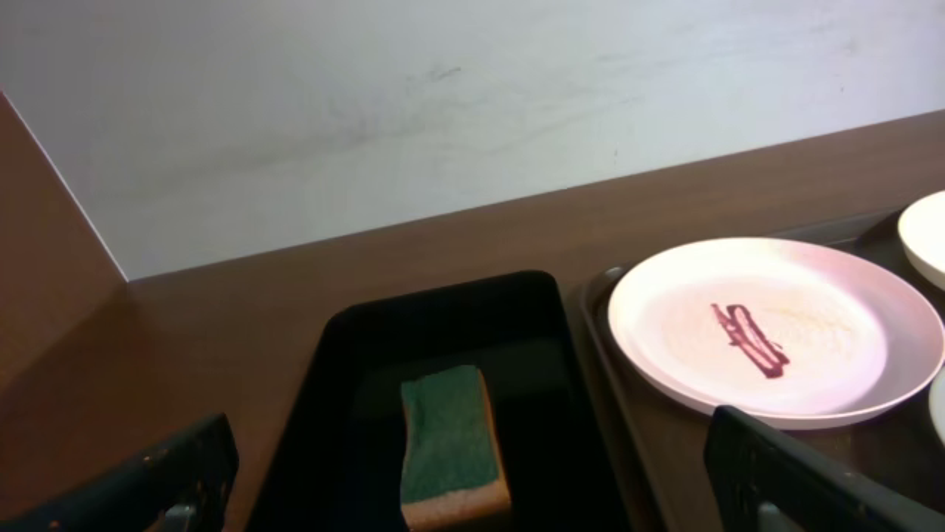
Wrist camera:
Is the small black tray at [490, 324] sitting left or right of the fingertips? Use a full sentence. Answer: In this image, the small black tray at [490, 324] sits on the gripper's right.
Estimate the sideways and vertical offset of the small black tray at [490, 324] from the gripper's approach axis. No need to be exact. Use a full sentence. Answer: The sideways and vertical offset from the gripper's axis to the small black tray at [490, 324] is 1 inch right and 6 inches down.
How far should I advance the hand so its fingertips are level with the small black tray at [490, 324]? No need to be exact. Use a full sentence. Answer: The fingertips would draw level with the small black tray at [490, 324] after a forward move of 10 inches.
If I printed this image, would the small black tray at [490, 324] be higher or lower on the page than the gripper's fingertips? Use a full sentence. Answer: The small black tray at [490, 324] is higher in the image.
